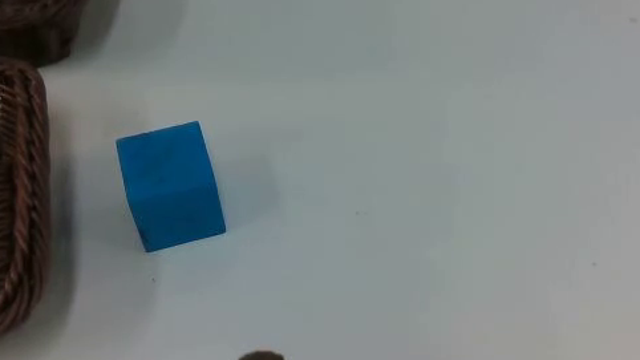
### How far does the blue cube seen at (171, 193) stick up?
It stands 4.9 cm high.

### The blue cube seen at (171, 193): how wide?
About 4.8 cm.

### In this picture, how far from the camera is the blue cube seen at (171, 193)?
The camera is 44.0 cm from the blue cube seen at (171, 193).

